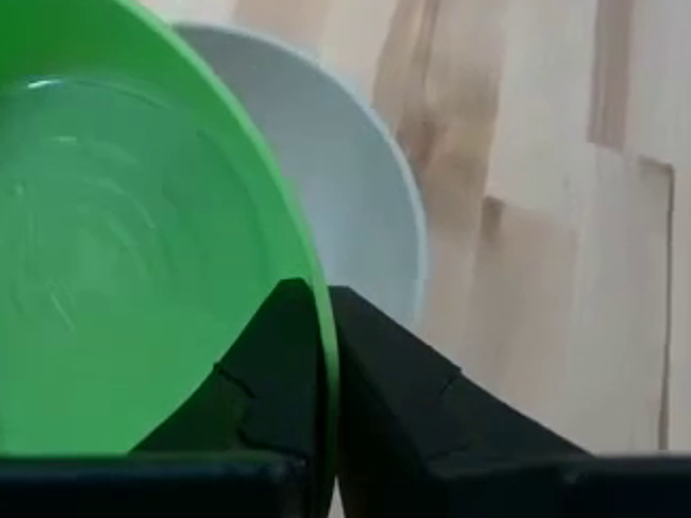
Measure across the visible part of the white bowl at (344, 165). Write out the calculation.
Physical span ≈ 10.7 cm
Edges: (253, 32), (421, 309)
Apparent span = sqrt((421 - 253)^2 + (309 - 32)^2) = 324 px
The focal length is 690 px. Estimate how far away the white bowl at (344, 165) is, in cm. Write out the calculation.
Depth = focal length * physical span / apparent span = 690 * 10.7 / 324 = 22.8 cm
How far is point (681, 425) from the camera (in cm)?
27.5
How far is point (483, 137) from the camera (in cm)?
32.2
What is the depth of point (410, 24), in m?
0.345
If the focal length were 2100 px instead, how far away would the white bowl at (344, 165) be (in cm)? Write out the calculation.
Depth = focal length * physical span / apparent span = 2100 * 10.7 / 324 = 69.4 cm
